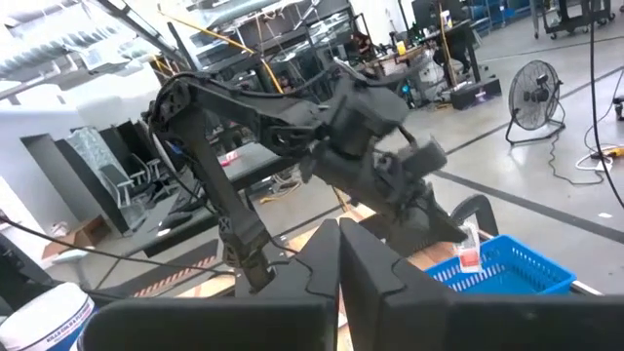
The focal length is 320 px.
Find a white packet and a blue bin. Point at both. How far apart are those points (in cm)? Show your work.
White packet: pixel (466, 249), depth ≈ 38.2 cm
Blue bin: pixel (521, 273), depth ≈ 42.8 cm
Difference in the image plane ≈ 10.8 cm
Depth difference = 42.8 − 38.2 = 4.6 cm
Total distance = √(difference in the image plane² + depth difference²) = √(10.8² + 4.6²) = 11.7 cm
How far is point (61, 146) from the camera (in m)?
4.526
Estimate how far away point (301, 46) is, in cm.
453.4
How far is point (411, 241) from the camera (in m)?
0.325
